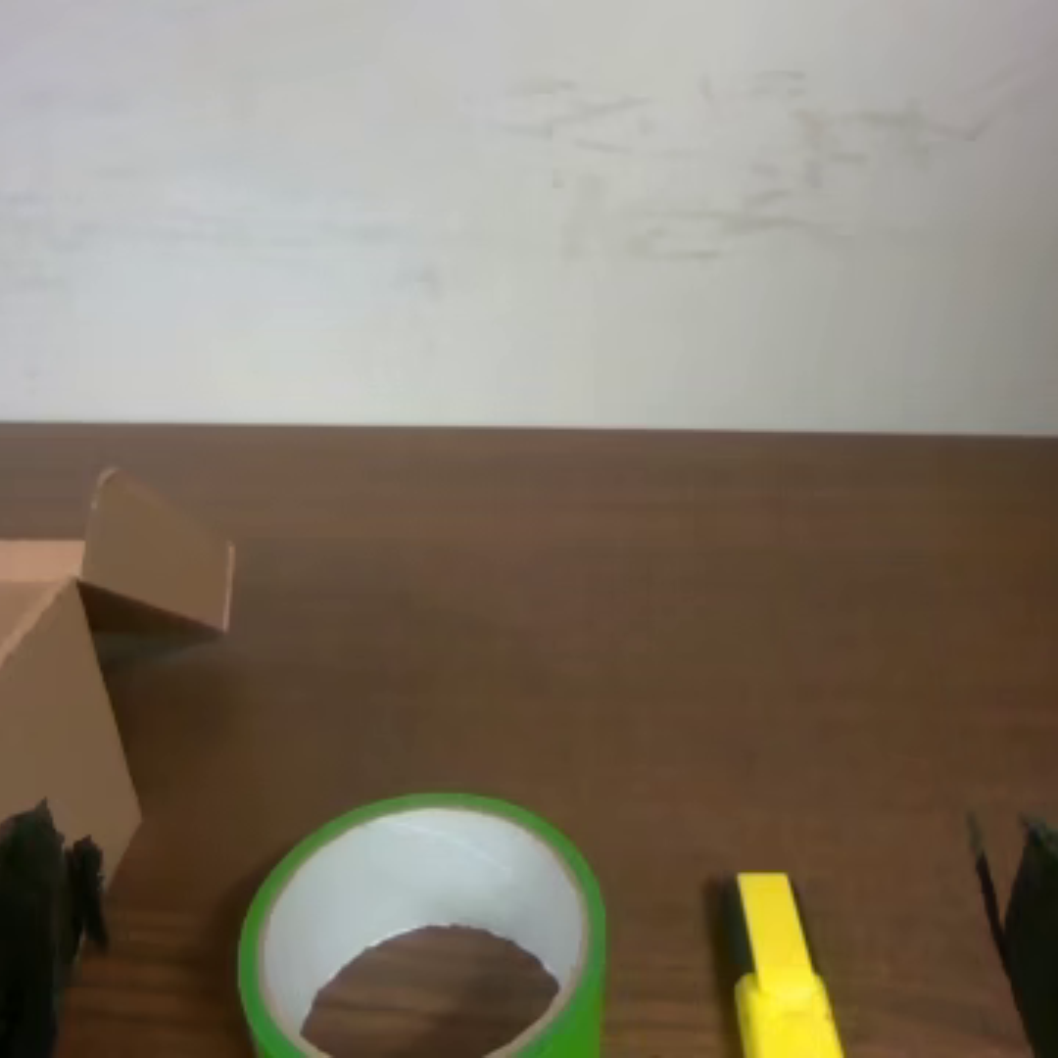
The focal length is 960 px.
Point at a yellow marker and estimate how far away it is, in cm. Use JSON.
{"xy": [783, 1012], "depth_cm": 24.9}
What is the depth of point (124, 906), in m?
0.29
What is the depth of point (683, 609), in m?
0.44
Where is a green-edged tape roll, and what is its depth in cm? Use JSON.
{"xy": [418, 862], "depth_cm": 27.3}
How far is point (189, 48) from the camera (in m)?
0.53
